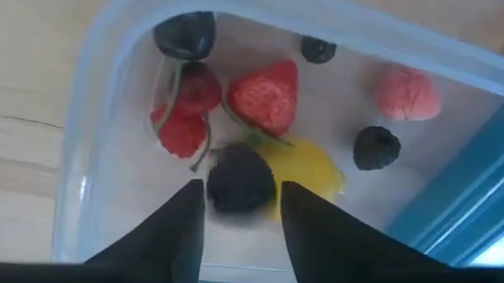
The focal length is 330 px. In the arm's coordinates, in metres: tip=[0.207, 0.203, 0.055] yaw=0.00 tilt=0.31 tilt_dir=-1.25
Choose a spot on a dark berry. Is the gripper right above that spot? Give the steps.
Dark berry: at (240, 180)
Going straight down, the gripper lands at: (249, 194)
Error right in the image ≈ -0.003 m
Error up in the image ≈ 0.007 m
Image right, in the arm's axes = (cos(yaw), sin(yaw)) = (cos(0.00), sin(0.00)) = (1.000, 0.000)
Image up, in the arm's axes = (-sin(yaw), cos(yaw)) = (0.000, 1.000)
Move = error right × image right + error up × image up = -0.003 × (1.000, 0.000) + 0.007 × (0.000, 1.000) = (-0.003, 0.007) m
New position = tip + move = (0.207, 0.203) + (-0.003, 0.007) = (0.204, 0.210) m
Length of the move = √((-0.003)² + 0.007²) = 0.008 m
Lined up (within 0.02 m)? 0.008 < 0.02, so yes
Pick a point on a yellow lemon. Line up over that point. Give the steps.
Yellow lemon: at (308, 167)
Going straight down, the gripper lands at: (249, 194)
Error right in the image ≈ 0.037 m
Error up in the image ≈ -0.026 m (measured parallel to the ground, though from here the point appears above the landing spot)
Image right, in the arm's axes = (cos(yaw), sin(yaw)) = (cos(0.00), sin(0.00)) = (1.000, 0.000)
Image up, in the arm's axes = (-sin(yaw), cos(yaw)) = (0.000, 1.000)
Move = error right × image right + error up × image up = 0.037 × (1.000, 0.000) + (-0.026) × (0.000, 1.000) = (0.037, -0.026) m
New position = tip + move = (0.207, 0.203) + (0.037, -0.026) = (0.244, 0.177) m
Length of the move = √(0.037² + (-0.026)²) = 0.045 m
Lined up to begin with (within 0.02 m)? 0.045 ≥ 0.02, so no
